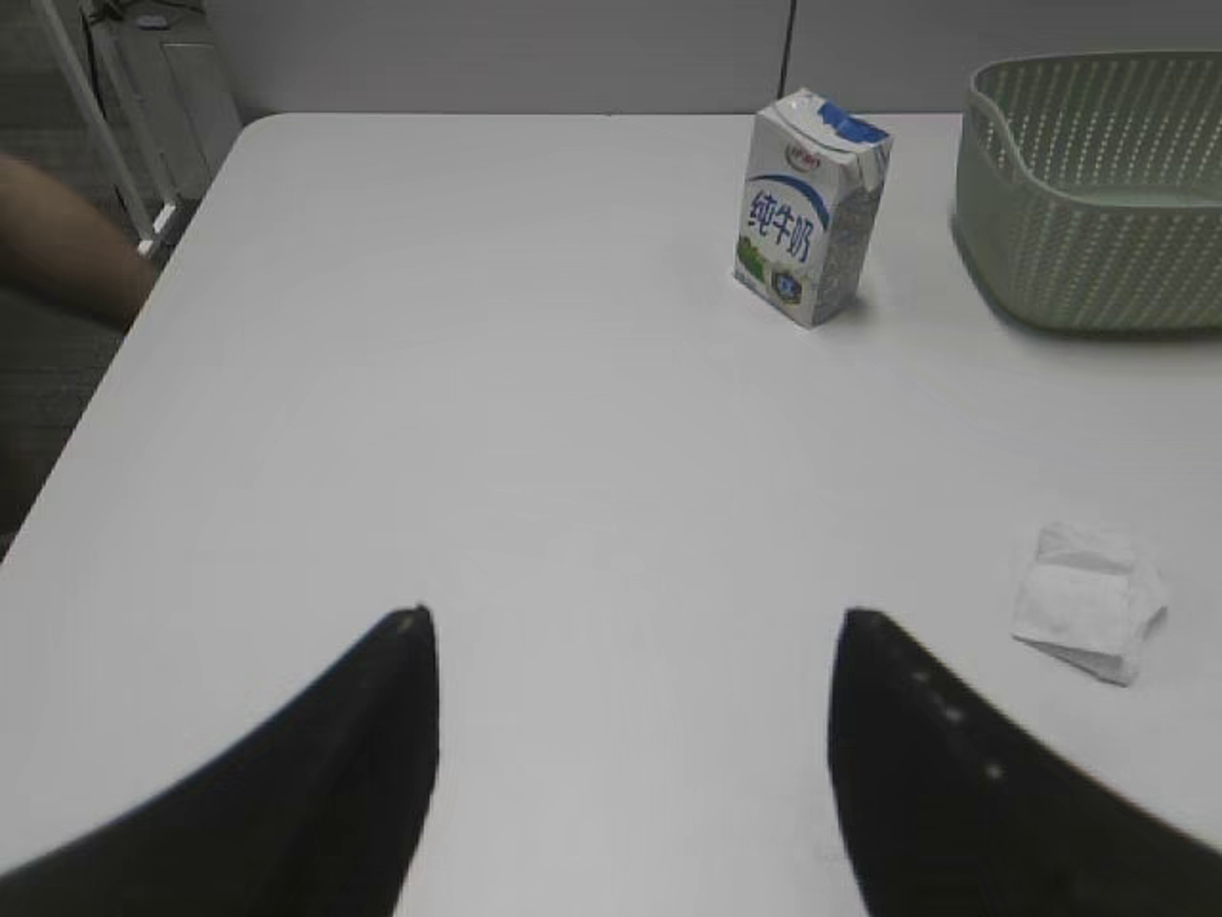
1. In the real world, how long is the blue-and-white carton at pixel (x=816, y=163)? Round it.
Around 11 centimeters.
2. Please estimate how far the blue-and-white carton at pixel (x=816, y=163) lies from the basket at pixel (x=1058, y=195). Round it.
Around 11 centimeters.
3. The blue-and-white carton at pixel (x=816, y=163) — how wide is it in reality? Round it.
Around 7 centimeters.
